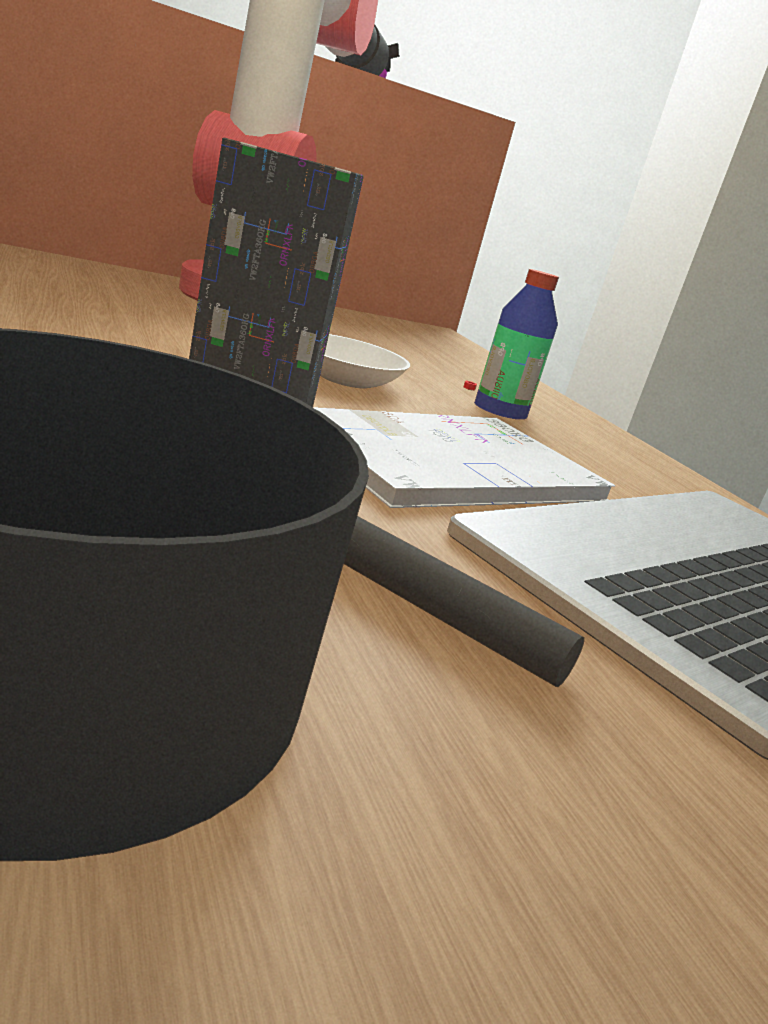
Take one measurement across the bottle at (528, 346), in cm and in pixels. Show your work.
Actual span ~ 5.5 cm
Endpoints: (494, 335), (548, 352)
Span in the image = sqrt((548 - 494)**2 + (352 - 335)**2) = 57 px
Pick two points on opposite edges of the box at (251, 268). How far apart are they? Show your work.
Actual span ~ 9.7 cm
Endpoints: (204, 258), (338, 287)
Span in the image = sqrt((338 - 204)**2 + (287 - 258)**2) = 137 px
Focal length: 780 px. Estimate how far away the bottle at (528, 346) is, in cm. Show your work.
Distance from the camera = focal length * actual span / span in the image = 780 * 5.5 / 57 = 75.3 cm
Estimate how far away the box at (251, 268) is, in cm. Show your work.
Distance from the camera = focal length * actual span / span in the image = 780 * 9.7 / 137 = 55.2 cm
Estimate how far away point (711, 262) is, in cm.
136.2
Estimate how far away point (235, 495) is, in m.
0.322
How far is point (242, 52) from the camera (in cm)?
85.5
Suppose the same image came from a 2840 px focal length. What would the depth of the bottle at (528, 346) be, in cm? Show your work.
Distance from the camera = focal length * actual span / span in the image = 2840 * 5.5 / 57 = 274.0 cm
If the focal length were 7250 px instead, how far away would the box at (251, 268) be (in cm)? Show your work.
Distance from the camera = focal length * actual span / span in the image = 7250 * 9.7 / 137 = 513.3 cm
